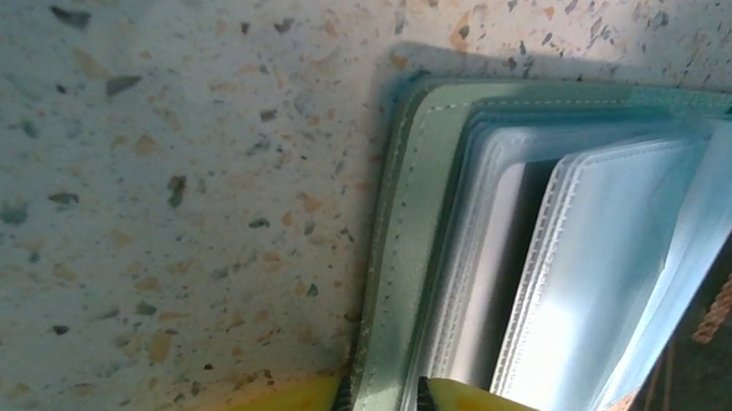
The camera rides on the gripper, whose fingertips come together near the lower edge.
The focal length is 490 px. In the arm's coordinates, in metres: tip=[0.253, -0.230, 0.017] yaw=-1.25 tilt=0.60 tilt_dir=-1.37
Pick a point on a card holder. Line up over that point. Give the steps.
Card holder: pixel (614, 200)
Going straight down, the gripper lands at: (376, 391)
Gap right in the image ≈ 0.048 m
Gap up in the image ≈ 0.034 m
Image right, in the arm's axes = (cos(yaw), sin(yaw)) = (cos(-1.25), sin(-1.25)) = (0.315, -0.949)
Image up, in the arm's axes = (-sin(yaw), cos(yaw)) = (0.949, 0.315)
Move = gap right · image right + gap up · image up = 0.048 · (0.315, -0.949) + 0.034 · (0.949, 0.315) = (0.047, -0.035) m
Target = tip + move = (0.253, -0.230) + (0.047, -0.035) = (0.300, -0.265) m
Distance to move = √(0.047² + (-0.035)²) = 0.059 m
Lined up before moving (within 0.02 m)? 0.059 ≥ 0.02, so no
